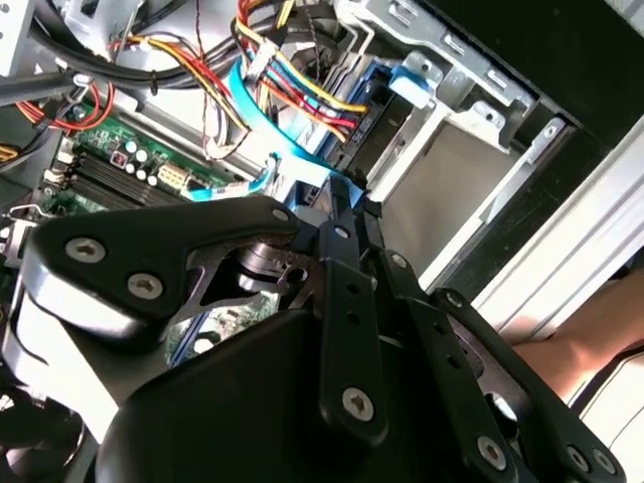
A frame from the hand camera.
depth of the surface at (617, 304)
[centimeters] 44.2 cm
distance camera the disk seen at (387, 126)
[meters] 0.176 m
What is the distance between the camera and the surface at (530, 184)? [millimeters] 170 mm
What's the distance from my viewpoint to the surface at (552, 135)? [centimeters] 16.6 cm
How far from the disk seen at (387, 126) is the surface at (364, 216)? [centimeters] 5.4 cm
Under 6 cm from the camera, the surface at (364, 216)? no
